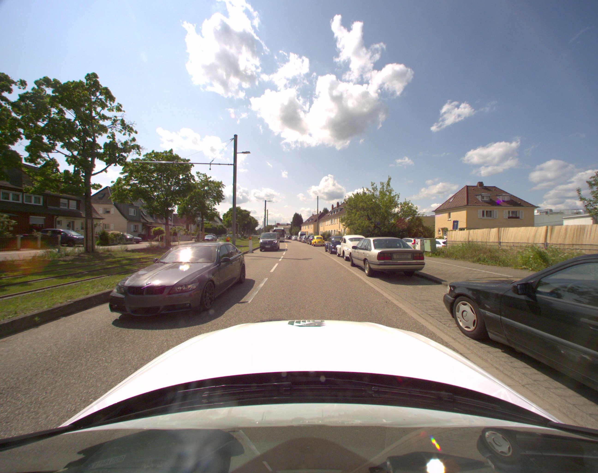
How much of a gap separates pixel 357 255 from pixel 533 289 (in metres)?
7.19

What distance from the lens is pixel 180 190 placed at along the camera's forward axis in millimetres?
25236

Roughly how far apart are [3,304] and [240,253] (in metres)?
5.34

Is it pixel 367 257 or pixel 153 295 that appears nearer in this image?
pixel 153 295

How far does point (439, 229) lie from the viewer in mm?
41760

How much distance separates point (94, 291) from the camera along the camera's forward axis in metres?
5.75

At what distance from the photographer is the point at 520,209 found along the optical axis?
116ft

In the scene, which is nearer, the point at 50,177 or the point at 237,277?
the point at 237,277

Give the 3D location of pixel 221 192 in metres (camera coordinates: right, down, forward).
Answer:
(-12.72, -6.51, 34.90)

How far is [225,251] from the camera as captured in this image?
6383 millimetres

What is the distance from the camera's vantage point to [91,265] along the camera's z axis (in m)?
11.1

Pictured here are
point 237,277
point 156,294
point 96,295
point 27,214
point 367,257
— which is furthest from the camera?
point 27,214

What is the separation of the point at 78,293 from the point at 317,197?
160 feet

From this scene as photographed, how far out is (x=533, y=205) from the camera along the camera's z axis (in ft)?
116

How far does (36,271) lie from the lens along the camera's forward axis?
30.5 feet

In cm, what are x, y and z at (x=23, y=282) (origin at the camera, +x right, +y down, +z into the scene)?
(-917, 153, 734)

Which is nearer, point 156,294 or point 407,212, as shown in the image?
point 156,294

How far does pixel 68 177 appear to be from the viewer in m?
14.9

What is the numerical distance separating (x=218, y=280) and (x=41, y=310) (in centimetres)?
312

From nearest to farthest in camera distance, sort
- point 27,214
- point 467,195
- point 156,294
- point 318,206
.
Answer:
point 156,294, point 27,214, point 467,195, point 318,206

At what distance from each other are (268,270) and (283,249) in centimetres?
1583

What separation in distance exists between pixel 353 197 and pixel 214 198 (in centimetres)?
2249

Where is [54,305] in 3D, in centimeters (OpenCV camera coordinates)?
(-507, 141, 456)
